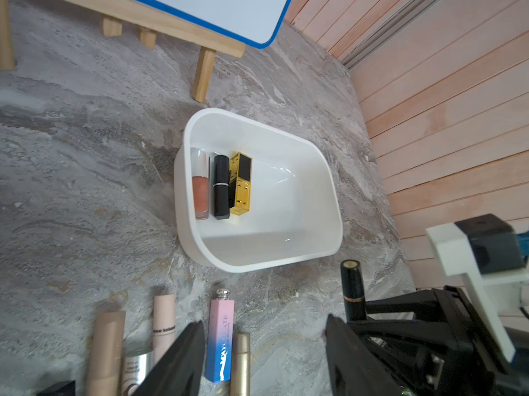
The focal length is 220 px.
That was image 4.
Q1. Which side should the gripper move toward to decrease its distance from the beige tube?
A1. left

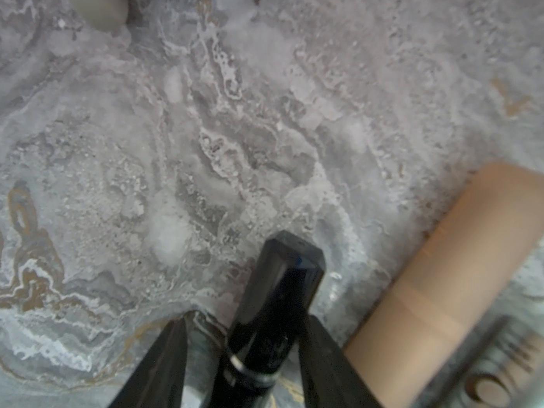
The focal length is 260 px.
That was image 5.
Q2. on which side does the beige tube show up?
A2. right

